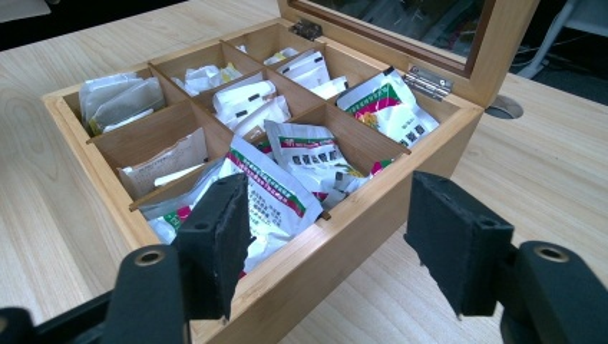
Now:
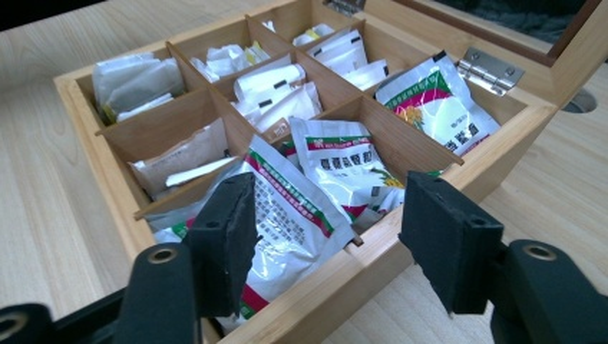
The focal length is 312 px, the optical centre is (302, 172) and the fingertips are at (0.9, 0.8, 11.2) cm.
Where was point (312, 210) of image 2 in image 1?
[287, 195]
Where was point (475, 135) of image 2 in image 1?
[422, 134]
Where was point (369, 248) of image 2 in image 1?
[336, 221]
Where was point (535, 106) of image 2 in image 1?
[466, 108]
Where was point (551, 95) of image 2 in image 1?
[476, 99]
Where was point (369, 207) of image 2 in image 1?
[334, 188]
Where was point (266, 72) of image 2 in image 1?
[240, 87]
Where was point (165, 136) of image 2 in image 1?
[150, 145]
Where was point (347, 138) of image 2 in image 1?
[315, 139]
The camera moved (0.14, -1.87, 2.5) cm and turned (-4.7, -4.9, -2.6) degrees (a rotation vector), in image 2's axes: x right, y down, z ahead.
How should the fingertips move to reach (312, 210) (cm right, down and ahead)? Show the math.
Same point in image 1: (287, 195)
Lens distortion: small
With the camera's turn undone = (287, 195) rotated by (4.7, 4.9, 2.6) degrees = (313, 169)
Disparity in y = 169 - 210 = -41 px
Pixels from centre = 169 - 172 = -3 px
Depth = (focal length * move down - pixels from centre * move ahead) / disparity = (312 * (-1.87) - (-3) * 2.5) / (-41) = (-583.44 - (-7.5)) / (-41) = -575.94 / (-41) = 14.0 cm
Right of the camera = (x - centre x) * depth / focal length = (312 - 302) * 14.0 / 312 = 0.4 cm
Down from the camera = (y - centre y) * depth / focal length = (210 - 172) * 14.0 / 312 = 1.7 cm
From the fingertips = (right, down, depth) - fingertips = (0.4, 1.7, 14.0) - (0.9, 0.8, 11.2) = (-0.5, 0.9, 2.8) cm
Between the fingers? no
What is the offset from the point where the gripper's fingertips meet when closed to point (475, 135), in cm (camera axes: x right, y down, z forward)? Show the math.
Same point in image 1: (422, 134)
Lens distortion: small
With the camera's turn undone = (422, 134) rotated by (4.7, 4.9, 2.6) degrees = (458, 112)
Disparity in y = 112 - 135 = -23 px
Pixels from centre = 112 - 172 = -60 px
Depth = (focal length * move down - pixels from centre * move ahead) / disparity = (312 * (-1.87) - (-60) * 2.5) / (-23) = (-583.44 - (-150)) / (-23) = -433.44 / (-23) = 18.8 cm
Right of the camera = (x - centre x) * depth / focal length = (475 - 302) * 18.8 / 312 = 10.4 cm
Down from the camera = (y - centre y) * depth / focal length = (135 - 172) * 18.8 / 312 = -2.2 cm
From the fingertips = (right, down, depth) - fingertips = (10.4, -2.2, 18.8) - (0.9, 0.8, 11.2) = (9.5, -3.0, 7.6) cm
Between the fingers? no
